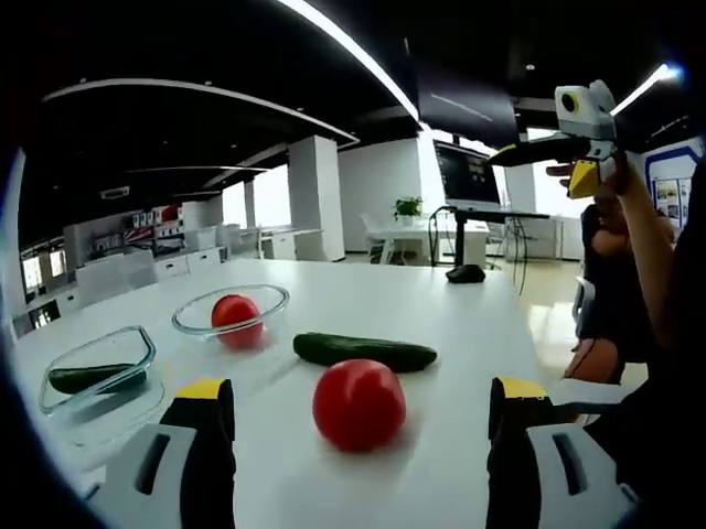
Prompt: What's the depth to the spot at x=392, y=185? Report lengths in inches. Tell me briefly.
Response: The distance between the lens and the spot at x=392, y=185 is 175.4 in.

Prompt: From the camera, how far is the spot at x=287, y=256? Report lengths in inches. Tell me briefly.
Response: Looking through the camera, the spot at x=287, y=256 is about 121.3 in away.

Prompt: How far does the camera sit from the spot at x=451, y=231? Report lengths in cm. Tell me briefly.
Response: From where the picture was taken, the spot at x=451, y=231 is about 186.2 cm away.

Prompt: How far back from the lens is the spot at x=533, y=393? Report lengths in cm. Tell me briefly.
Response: The camera sees the spot at x=533, y=393 at a depth of 6.4 cm.

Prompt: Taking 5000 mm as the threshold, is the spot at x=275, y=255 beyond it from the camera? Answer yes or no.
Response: No

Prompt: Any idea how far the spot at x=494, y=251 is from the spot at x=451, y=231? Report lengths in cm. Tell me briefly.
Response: Between the spot at x=494, y=251 and the spot at x=451, y=231, the distance is 254.8 cm.

